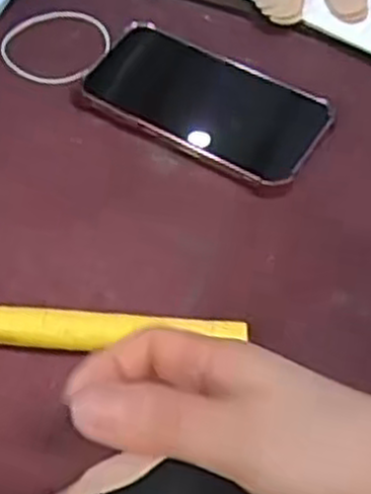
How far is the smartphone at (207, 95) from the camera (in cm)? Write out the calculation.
Edges: (99, 60), (313, 150)
True size across the view ≈ 14.4 cm
Size in the image = √((313 − 99)² + (150 − 60)²) = 232 px
Focal length ≈ 790 px
Depth = focal length × true size ÷ size in the image = 790 × 14.4 ÷ 232 = 49.0 cm
